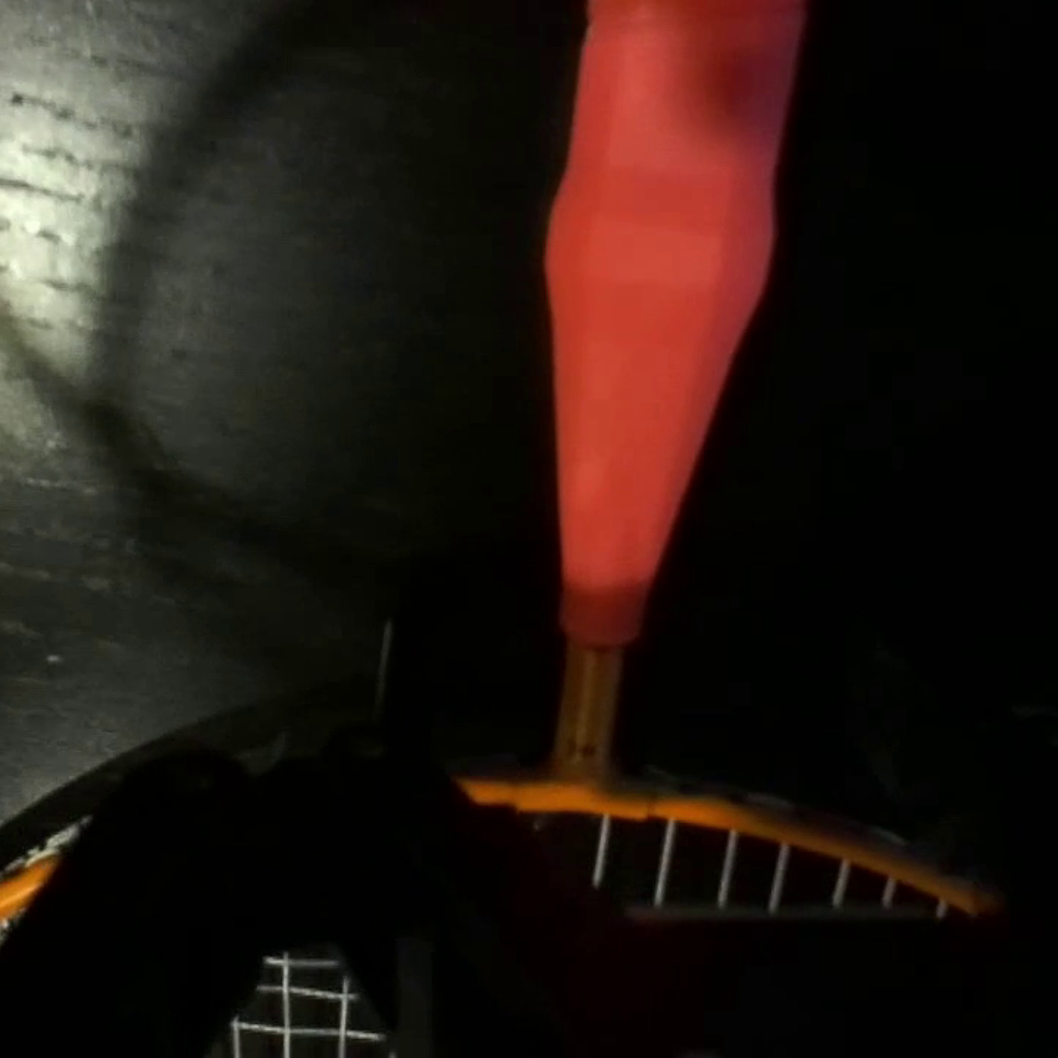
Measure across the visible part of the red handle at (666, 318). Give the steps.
Actual span ≈ 2.5 cm
Edge pixels: (551, 303), (742, 329)
Span in the image = √((742 − 551)² + (329 − 303)²) = 193 px
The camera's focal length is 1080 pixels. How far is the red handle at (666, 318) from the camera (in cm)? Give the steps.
Distance from the camera = focal length × actual span / span in the image = 1080 × 2.5 / 193 = 14.0 cm
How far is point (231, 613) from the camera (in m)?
0.170
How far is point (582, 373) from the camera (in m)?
0.141
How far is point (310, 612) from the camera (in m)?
0.169
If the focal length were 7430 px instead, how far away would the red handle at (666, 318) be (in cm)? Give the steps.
Distance from the camera = focal length × actual span / span in the image = 7430 × 2.5 / 193 = 96.2 cm
